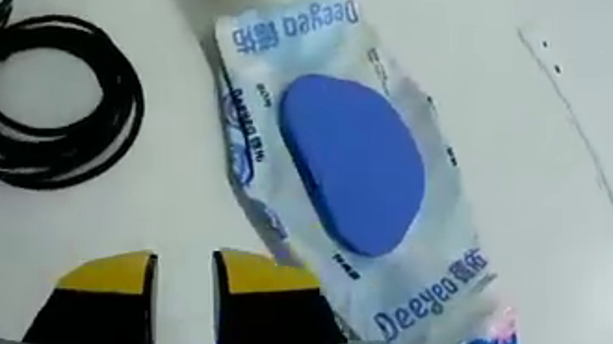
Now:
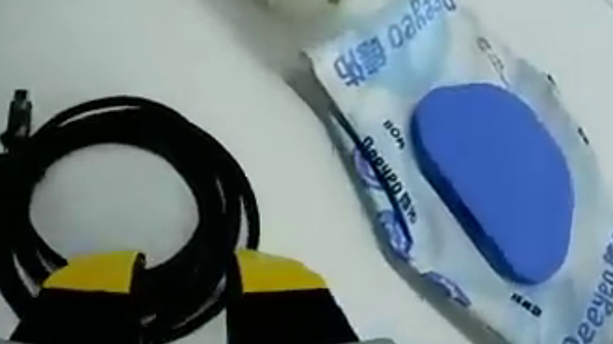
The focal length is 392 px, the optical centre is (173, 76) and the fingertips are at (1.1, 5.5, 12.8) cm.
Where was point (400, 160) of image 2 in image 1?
[262, 115]
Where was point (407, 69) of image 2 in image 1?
[293, 54]
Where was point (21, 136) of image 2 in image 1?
out of view
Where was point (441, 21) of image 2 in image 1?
[338, 28]
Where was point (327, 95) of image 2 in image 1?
[219, 52]
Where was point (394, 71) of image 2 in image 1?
[281, 52]
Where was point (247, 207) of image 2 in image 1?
[136, 109]
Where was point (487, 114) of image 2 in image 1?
[355, 107]
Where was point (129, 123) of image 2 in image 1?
[73, 37]
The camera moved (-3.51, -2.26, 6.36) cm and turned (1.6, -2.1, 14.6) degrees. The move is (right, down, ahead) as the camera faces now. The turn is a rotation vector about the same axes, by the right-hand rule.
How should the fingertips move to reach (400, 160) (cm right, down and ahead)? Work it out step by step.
Match in image 1: (262, 115)
Lens distortion: too large to triangulate
Depth by eye ~ 14.0 cm
Right of the camera ~ 9.3 cm
Down from the camera ~ 3.5 cm
From the fingertips = (right, down, depth) - fingertips = (9.3, 3.5, 14.0) - (1.1, 5.5, 12.8) = (8.2, -2.0, 1.2) cm
Between the fingers? no
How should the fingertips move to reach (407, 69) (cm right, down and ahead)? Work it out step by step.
Match in image 1: (293, 54)
Lens distortion: too large to triangulate
Depth by eye ~ 16.2 cm
Right of the camera ~ 11.1 cm
Down from the camera ~ -0.3 cm
From the fingertips = (right, down, depth) - fingertips = (11.1, -0.3, 16.2) - (1.1, 5.5, 12.8) = (10.0, -5.8, 3.4) cm
Between the fingers? no
